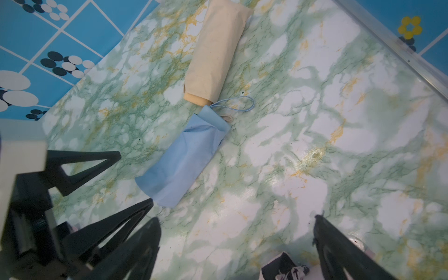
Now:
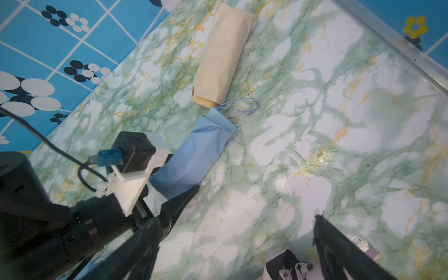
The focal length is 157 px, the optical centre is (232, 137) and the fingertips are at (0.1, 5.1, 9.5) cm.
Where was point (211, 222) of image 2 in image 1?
[203, 226]
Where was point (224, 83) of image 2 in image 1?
[218, 80]
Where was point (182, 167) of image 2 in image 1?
[173, 168]
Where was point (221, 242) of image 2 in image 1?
[214, 246]
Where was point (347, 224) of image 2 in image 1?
[343, 225]
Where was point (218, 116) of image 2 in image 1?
[211, 115]
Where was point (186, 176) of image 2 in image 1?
[177, 178]
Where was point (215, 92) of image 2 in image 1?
[209, 89]
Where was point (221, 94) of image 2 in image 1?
[214, 91]
